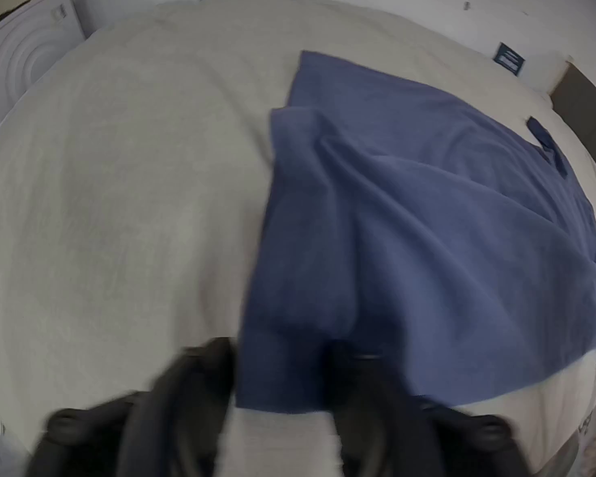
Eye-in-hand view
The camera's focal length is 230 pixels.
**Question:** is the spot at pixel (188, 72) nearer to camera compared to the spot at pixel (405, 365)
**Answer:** no

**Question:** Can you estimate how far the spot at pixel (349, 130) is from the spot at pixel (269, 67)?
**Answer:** 12.1cm

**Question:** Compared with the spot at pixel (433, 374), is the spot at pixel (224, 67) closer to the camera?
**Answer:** no

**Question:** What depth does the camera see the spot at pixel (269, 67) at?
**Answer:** 19.7cm

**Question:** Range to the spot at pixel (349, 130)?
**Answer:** 16.3cm

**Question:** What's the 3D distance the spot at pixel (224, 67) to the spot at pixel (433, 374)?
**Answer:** 34.2cm

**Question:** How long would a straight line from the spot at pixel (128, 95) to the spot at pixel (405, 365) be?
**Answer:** 35.6cm

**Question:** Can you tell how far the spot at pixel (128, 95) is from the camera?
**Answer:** 17.1cm

